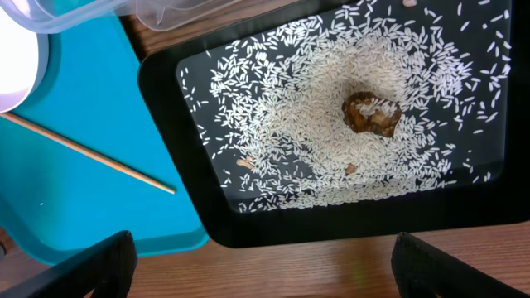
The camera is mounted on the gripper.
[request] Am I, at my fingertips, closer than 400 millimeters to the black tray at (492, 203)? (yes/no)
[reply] Yes
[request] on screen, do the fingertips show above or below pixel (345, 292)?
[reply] Above
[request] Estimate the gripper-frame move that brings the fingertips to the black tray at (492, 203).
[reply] Right: 187 millimeters, down: 60 millimeters, forward: 108 millimeters
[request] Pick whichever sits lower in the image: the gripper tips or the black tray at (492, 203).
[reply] The gripper tips
